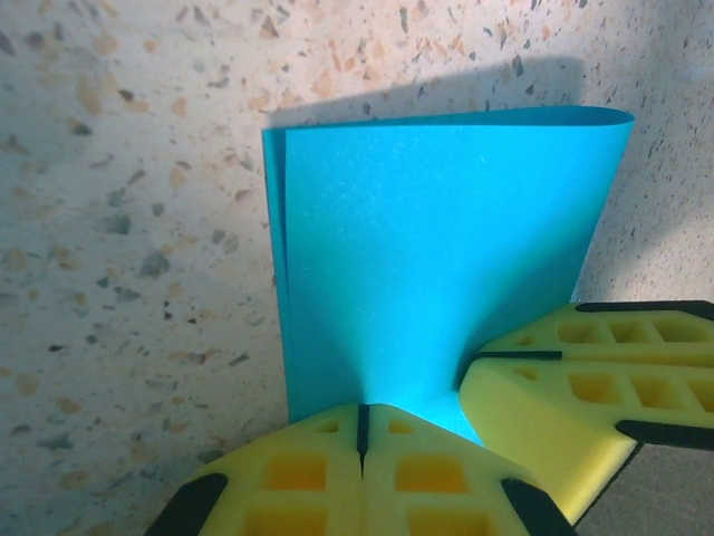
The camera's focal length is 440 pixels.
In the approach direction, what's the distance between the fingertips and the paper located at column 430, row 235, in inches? 0.5 inches
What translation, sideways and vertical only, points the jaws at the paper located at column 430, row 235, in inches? 0.5 inches to the right / 1.6 inches up
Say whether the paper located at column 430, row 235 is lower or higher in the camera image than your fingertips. higher
